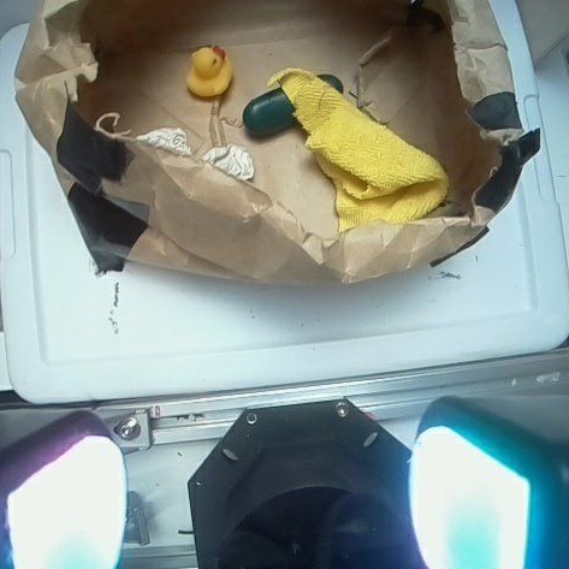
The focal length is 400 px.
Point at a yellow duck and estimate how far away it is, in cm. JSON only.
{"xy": [209, 75], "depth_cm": 26.6}
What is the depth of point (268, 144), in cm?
28.3
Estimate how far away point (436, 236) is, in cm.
18.1
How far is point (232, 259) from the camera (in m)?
0.197
